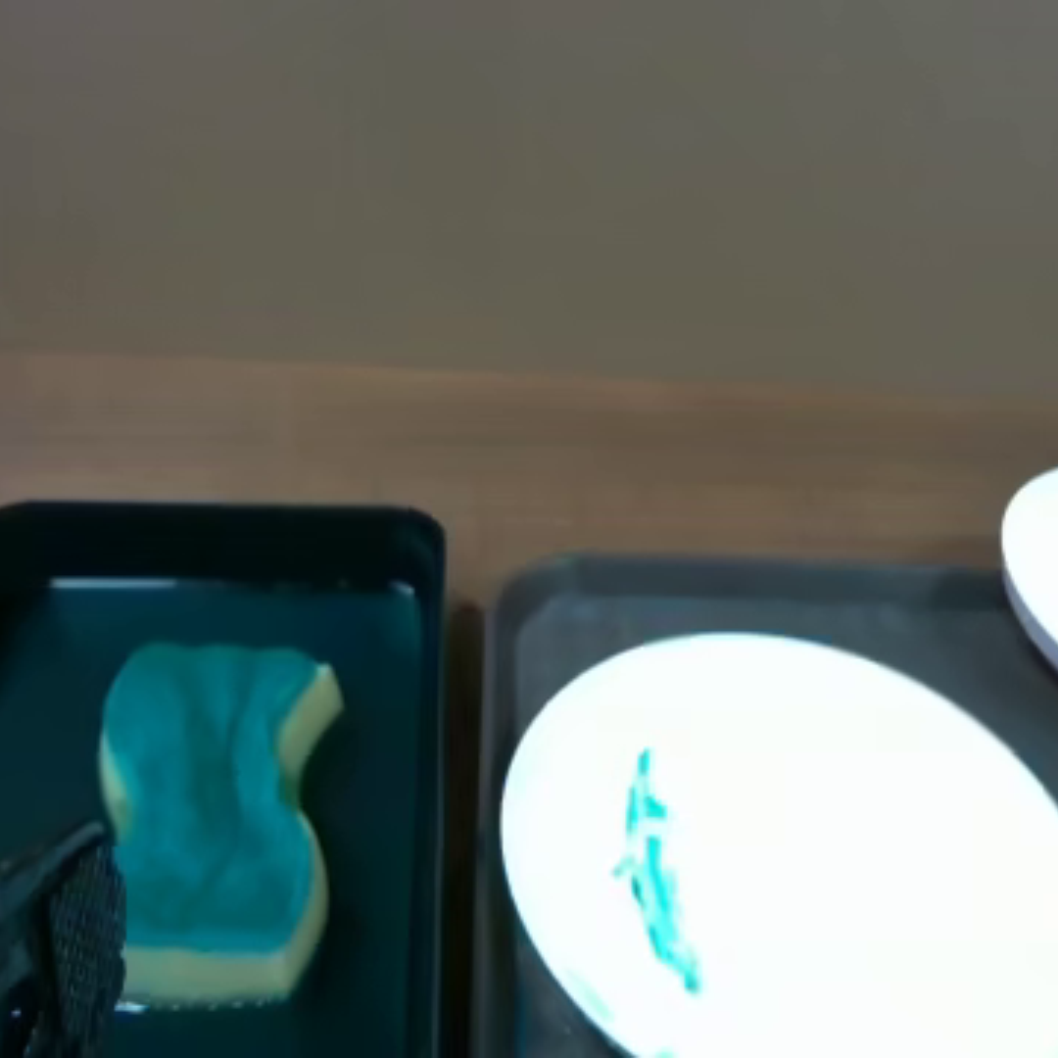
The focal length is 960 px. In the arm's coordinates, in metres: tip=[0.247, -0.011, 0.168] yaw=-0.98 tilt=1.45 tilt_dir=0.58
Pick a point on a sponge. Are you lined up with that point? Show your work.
Sponge: at (216, 809)
Spot straight below the gripper: below the picture
Gap right in the picture: about -0.095 m
Gap up in the picture: about 0.122 m
Picture right, in the arm's axes = (cos(yaw), sin(yaw)) = (cos(-0.98), sin(-0.98)) = (0.557, -0.830)
Picture up, in the arm's axes = (-sin(yaw), cos(yaw)) = (0.830, 0.557)
Move = gap right * picture right + gap up * picture up = -0.095 * (0.557, -0.830) + 0.122 * (0.830, 0.557) = (0.048, 0.147) m
Target = tip + move = (0.247, -0.011) + (0.048, 0.147) = (0.295, 0.136) m
Distance to move = sqrt(0.048^2 + 0.147^2) = 0.155 m
Lined up (within 0.02 m)? 0.155 >= 0.02, so no
